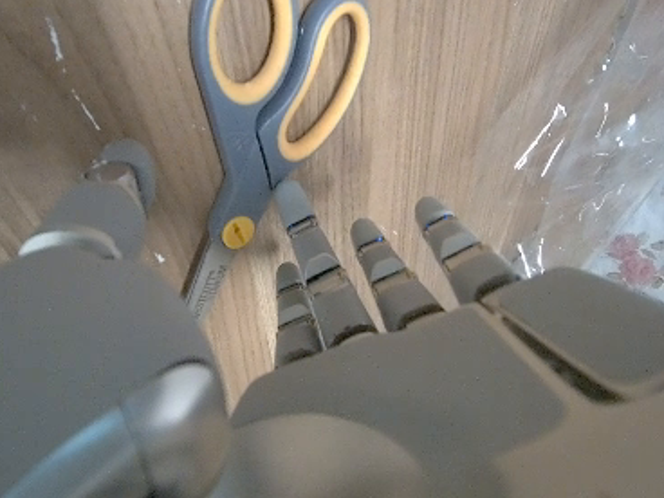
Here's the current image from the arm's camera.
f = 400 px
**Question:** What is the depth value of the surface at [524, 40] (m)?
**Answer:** 0.277 meters

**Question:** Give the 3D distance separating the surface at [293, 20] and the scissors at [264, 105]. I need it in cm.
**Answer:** 3.2 centimeters

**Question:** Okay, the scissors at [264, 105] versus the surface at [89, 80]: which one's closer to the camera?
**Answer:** the surface at [89, 80]

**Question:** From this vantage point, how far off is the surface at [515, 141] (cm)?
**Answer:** 34.6 centimeters

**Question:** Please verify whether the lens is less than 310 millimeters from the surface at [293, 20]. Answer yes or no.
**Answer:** yes

